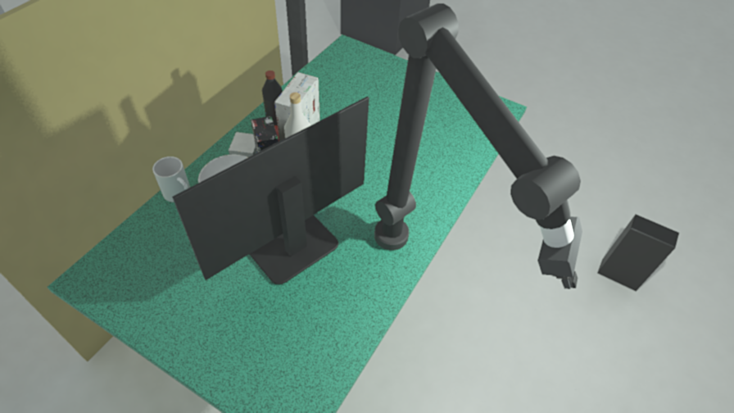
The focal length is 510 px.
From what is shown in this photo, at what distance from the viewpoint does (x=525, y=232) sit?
268.7cm

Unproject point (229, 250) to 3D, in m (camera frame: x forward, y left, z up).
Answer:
(1.245, 0.334, -0.107)

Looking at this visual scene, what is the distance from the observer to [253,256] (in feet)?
4.60

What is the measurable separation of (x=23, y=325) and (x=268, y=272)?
1.55 m

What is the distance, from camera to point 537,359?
7.382 feet

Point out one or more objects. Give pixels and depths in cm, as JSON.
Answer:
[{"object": "box", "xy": [242, 145], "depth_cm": 162.4}, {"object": "mug", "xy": [171, 182], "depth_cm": 145.6}, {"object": "monitor", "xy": [278, 199], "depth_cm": 124.7}]

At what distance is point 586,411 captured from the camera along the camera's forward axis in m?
2.12

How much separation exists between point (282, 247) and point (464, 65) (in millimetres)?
766

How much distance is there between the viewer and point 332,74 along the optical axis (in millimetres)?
1939

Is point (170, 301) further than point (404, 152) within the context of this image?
Yes

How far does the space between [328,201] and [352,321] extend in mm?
332

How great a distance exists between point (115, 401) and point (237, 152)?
47.97 inches

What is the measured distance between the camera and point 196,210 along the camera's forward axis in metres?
1.08

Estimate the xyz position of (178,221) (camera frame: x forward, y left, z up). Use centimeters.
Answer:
(147.6, 54.5, -4.4)

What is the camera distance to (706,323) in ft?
7.87

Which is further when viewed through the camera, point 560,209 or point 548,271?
point 548,271

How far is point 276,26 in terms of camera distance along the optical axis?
2284mm
